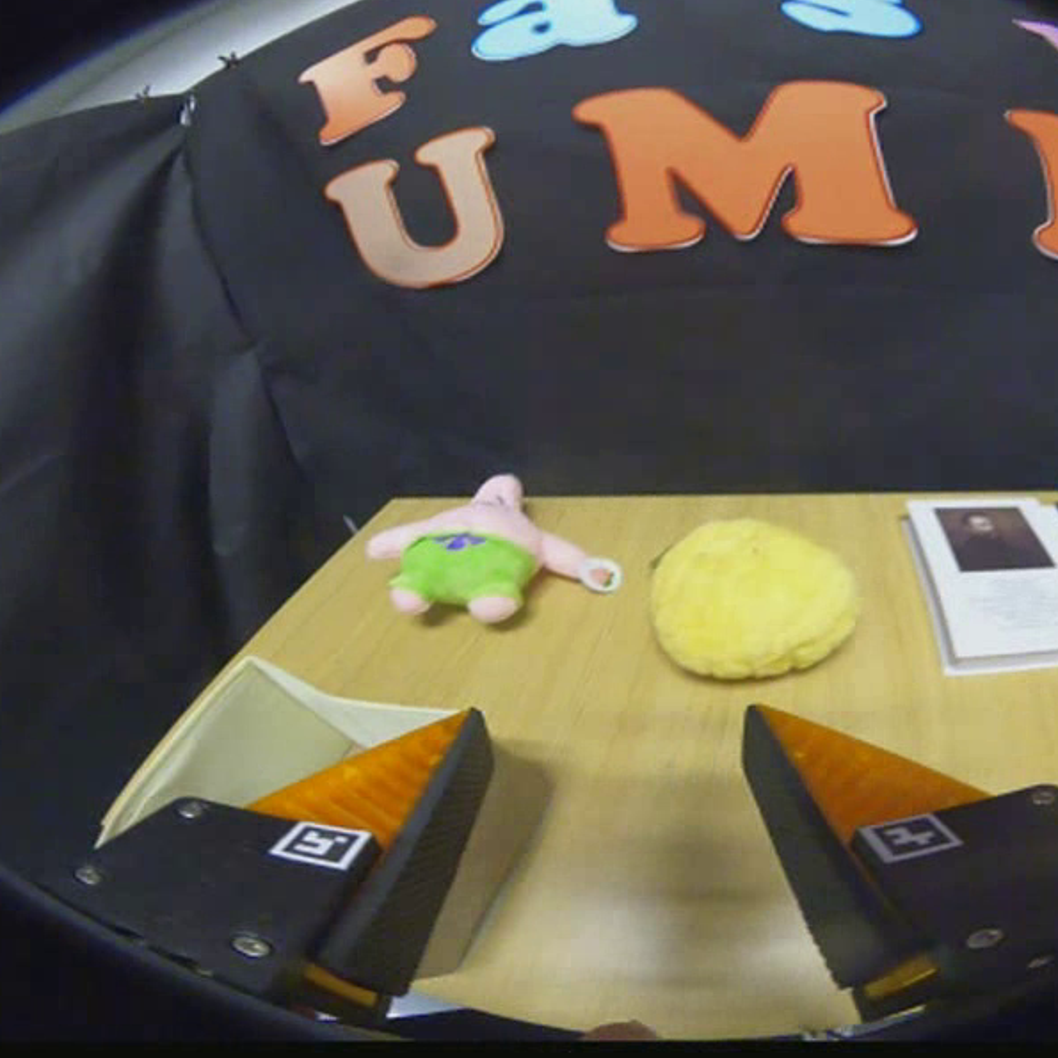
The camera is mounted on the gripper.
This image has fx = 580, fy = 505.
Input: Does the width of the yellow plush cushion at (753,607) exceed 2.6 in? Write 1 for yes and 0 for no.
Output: 1
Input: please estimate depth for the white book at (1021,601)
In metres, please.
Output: 0.411 m
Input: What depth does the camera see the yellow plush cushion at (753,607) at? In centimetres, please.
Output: 38.9 cm
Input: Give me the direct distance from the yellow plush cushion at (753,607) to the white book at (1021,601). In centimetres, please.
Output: 25.7 cm
